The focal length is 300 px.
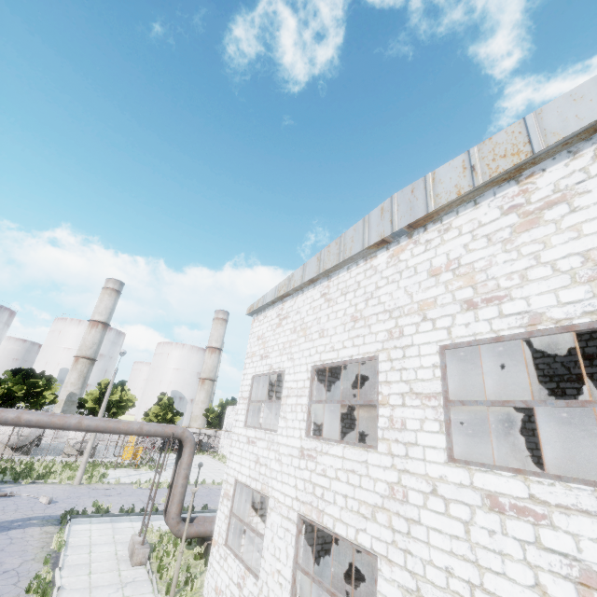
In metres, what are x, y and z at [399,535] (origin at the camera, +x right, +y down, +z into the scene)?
(1.90, 4.46, 5.61)

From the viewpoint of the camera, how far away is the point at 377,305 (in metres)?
7.97

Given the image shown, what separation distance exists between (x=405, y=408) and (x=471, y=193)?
4.78m

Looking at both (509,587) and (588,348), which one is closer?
(509,587)

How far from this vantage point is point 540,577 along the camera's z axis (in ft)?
12.8

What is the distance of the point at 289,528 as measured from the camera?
323 inches

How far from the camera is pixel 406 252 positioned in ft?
25.2

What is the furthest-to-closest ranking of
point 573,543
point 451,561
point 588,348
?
point 588,348
point 451,561
point 573,543

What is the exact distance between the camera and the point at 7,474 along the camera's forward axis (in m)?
23.7

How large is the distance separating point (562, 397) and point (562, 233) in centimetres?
996

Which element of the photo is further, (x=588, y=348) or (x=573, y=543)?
(x=588, y=348)

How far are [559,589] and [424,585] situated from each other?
6.80 feet

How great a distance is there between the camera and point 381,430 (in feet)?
21.8

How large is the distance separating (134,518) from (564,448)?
21.9 metres

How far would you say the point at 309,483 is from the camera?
8.09 meters

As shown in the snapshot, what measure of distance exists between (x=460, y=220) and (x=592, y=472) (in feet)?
34.8

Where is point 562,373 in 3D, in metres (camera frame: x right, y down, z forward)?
(10.26, 2.92, 11.62)

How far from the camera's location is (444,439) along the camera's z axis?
5457 millimetres

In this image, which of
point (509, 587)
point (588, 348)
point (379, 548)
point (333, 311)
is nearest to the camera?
point (509, 587)

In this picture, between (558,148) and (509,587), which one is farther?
(558,148)

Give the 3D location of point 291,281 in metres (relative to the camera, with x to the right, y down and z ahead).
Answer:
(-0.28, -0.70, 12.09)

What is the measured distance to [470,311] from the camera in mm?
5781

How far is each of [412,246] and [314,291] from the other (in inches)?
165
